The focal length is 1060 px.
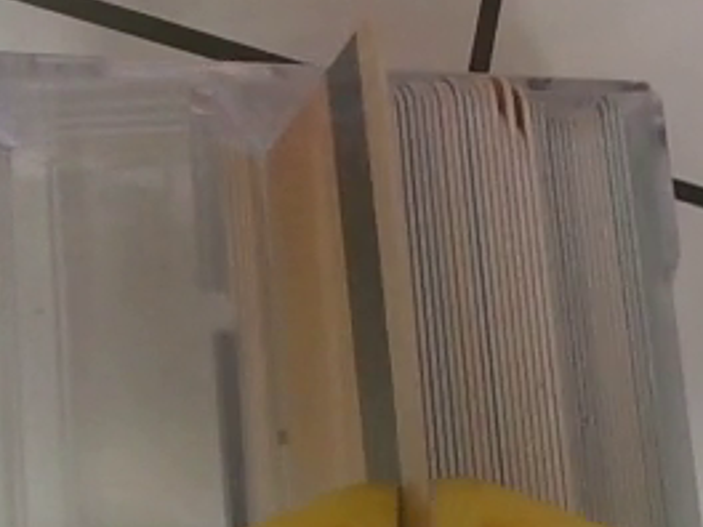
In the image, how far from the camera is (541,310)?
0.11m

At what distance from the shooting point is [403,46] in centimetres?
17.8

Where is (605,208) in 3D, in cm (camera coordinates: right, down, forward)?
(2.7, -0.6, 11.0)

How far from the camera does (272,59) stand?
170 mm

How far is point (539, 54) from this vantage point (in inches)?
7.35

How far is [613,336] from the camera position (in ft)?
0.36

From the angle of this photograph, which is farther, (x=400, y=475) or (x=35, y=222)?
(x=35, y=222)

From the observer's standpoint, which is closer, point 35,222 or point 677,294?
point 35,222

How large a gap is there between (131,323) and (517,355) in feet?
0.23

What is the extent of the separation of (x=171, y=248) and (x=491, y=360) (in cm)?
6.6

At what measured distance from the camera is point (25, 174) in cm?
15.5

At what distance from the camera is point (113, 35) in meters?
0.16

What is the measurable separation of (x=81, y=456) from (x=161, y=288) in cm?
2.6

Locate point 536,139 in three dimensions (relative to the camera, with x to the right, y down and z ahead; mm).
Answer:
(20, -13, 112)

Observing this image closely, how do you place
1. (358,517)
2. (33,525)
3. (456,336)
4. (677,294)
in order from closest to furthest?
(358,517), (456,336), (33,525), (677,294)

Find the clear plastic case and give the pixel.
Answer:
(22, 299)

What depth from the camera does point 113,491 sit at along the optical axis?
156mm
